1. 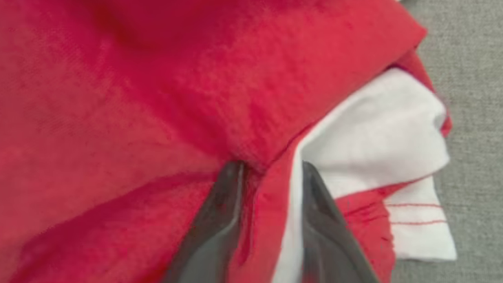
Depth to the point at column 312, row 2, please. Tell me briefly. Close to 9.9 centimeters.
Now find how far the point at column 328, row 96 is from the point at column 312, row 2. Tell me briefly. Close to 2.8 centimeters.
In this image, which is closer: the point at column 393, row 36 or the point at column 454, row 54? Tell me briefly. The point at column 393, row 36 is nearer.
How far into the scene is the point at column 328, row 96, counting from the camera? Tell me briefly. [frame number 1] The point at column 328, row 96 sits about 9.7 centimeters away.
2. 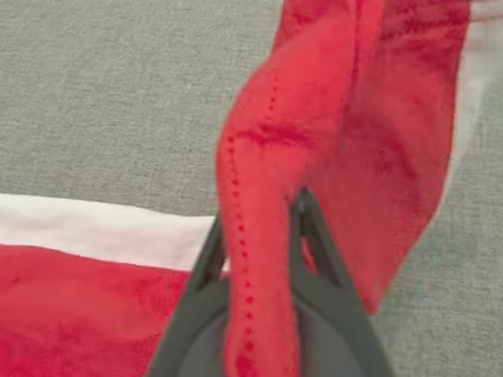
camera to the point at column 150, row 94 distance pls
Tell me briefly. Somewhere near 27.4 centimeters.
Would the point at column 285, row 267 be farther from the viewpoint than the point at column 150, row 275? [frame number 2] no
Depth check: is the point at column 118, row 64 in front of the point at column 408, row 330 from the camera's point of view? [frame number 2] no
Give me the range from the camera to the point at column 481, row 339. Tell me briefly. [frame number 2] Depth: 20.0 centimeters.
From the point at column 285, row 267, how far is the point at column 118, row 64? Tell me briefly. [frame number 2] 23.3 centimeters
